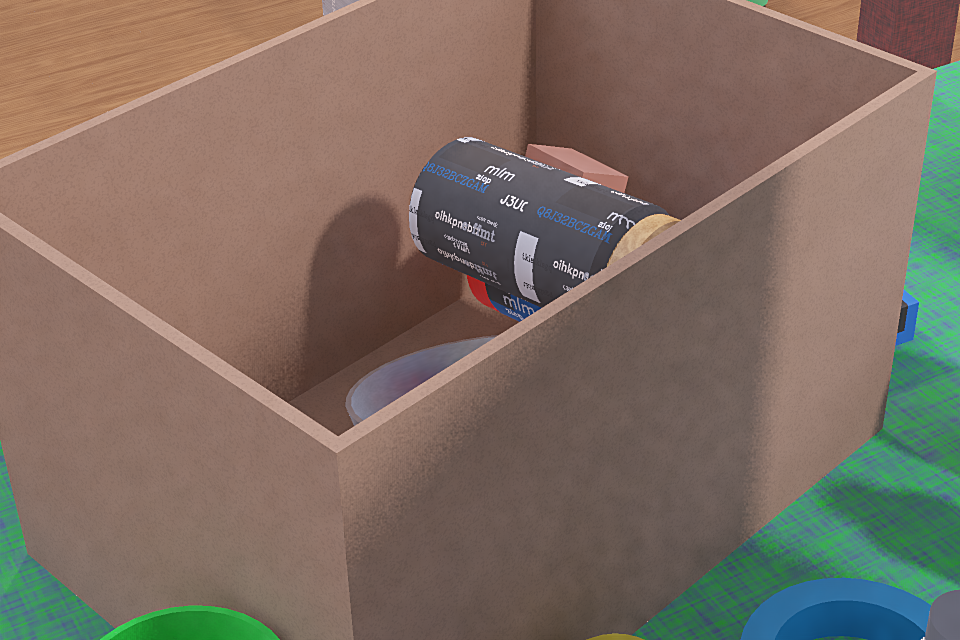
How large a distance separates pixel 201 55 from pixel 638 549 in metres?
2.03

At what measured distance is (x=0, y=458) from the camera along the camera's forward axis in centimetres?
94.4

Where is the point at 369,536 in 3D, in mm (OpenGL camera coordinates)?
(-41, -80, -639)

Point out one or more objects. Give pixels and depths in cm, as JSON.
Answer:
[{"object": "jar", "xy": [523, 220], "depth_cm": 82.5}]

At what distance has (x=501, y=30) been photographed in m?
0.98

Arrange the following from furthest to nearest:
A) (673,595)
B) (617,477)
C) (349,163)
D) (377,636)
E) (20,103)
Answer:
(20,103) → (349,163) → (673,595) → (617,477) → (377,636)

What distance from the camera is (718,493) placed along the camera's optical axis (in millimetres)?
835

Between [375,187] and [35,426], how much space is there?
246 mm

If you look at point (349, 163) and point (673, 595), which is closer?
point (673, 595)

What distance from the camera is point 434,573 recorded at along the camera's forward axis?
0.68 metres

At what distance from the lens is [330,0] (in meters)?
2.41

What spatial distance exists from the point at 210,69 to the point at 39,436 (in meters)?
0.19

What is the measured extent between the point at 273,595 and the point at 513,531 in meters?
0.10

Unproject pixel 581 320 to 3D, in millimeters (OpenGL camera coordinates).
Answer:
(40, 0, -684)

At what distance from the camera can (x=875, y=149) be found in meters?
0.81

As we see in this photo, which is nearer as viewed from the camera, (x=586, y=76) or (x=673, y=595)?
(x=673, y=595)

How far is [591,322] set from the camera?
2.262 ft

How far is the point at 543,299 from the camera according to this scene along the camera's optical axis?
82.8 cm
